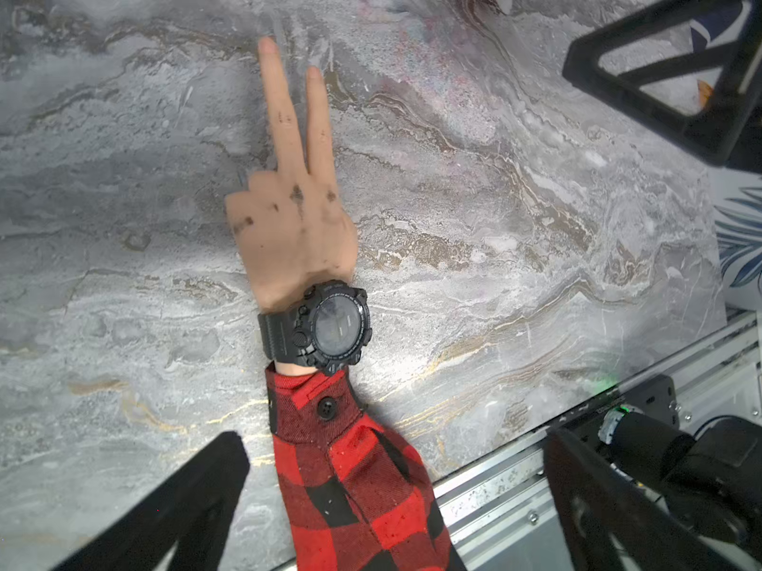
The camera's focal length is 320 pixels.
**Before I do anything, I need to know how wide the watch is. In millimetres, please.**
67 millimetres

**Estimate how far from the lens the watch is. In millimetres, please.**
192 millimetres

